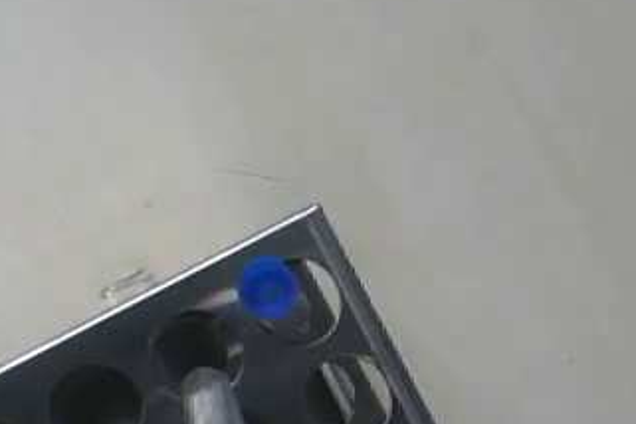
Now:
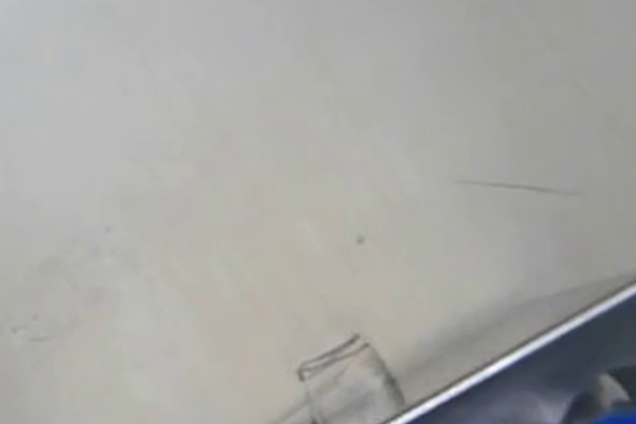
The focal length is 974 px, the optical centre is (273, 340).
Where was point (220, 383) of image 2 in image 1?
[44, 300]
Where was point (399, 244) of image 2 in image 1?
[174, 209]
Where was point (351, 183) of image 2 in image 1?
[142, 164]
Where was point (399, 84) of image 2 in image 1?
[177, 98]
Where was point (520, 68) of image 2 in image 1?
[259, 95]
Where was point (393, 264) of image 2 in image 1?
[170, 222]
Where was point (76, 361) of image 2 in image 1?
out of view
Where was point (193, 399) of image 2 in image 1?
[23, 311]
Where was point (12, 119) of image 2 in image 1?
out of view
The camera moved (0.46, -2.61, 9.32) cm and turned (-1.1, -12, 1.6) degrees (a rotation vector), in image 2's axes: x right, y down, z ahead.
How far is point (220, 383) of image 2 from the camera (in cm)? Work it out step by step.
Same point in image 1: (44, 300)
Lens distortion: small
Corrected for the turn = (44, 300) rotated by (1.1, 12, -1.6) degrees = (251, 286)
Disparity in y = 286 − 383 = -97 px
Pixels from centre = 286 − 340 = -54 px
Depth = (focal length × move down − pixels from centre × move ahead) ÷ disparity = (974 × (-2.61) − (-54) × 9.32) ÷ (-97) = (-2542.14 − (-503.28)) ÷ (-97) = -2038.86 ÷ (-97) = 21.0 cm
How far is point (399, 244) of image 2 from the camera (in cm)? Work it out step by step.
Same point in image 1: (174, 209)
Lens distortion: small
Corrected for the turn = (174, 209) rotated by (1.1, 12, -1.6) degrees = (375, 190)
Disparity in y = 190 − 244 = -54 px
Pixels from centre = 190 − 340 = -150 px
Depth = (focal length × move down − pixels from centre × move ahead) ÷ disparity = (974 × (-2.61) − (-150) × 9.32) ÷ (-54) = (-2542.14 − (-1398)) ÷ (-54) = -1144.14 ÷ (-54) = 21.2 cm
